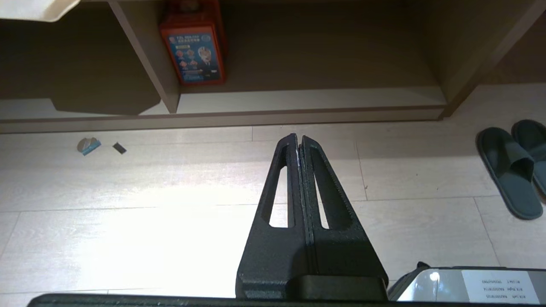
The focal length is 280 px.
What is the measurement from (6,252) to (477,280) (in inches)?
39.91

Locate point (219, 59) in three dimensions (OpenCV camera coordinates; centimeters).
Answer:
(-15.0, -26.3, 76.1)

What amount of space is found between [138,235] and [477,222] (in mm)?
865

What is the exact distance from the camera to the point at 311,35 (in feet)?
3.051

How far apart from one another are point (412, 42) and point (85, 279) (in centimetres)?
114.8

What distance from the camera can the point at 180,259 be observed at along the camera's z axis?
668 mm

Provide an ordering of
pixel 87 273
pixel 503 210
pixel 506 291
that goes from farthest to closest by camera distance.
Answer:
pixel 503 210, pixel 87 273, pixel 506 291

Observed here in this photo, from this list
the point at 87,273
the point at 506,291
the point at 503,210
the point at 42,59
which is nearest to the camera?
the point at 506,291

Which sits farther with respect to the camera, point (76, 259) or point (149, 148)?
point (149, 148)

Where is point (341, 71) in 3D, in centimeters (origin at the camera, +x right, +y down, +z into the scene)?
(20.4, -25.5, 85.2)

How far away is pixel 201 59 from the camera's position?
0.756 m

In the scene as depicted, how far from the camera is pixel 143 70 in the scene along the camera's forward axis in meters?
0.859

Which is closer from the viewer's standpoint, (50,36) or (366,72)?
(366,72)

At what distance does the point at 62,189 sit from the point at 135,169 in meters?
0.200

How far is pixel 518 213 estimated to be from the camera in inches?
27.71

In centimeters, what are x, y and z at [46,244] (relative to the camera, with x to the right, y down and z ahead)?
(-57.5, 22.7, 69.1)

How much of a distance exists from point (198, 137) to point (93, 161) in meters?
0.311

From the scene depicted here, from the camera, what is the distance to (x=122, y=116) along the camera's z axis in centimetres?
78.9

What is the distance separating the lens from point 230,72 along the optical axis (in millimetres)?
857

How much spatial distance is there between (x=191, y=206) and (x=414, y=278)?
53.9 centimetres

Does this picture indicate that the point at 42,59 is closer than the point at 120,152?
No

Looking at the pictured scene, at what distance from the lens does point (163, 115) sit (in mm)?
794

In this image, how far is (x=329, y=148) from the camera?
0.808 m
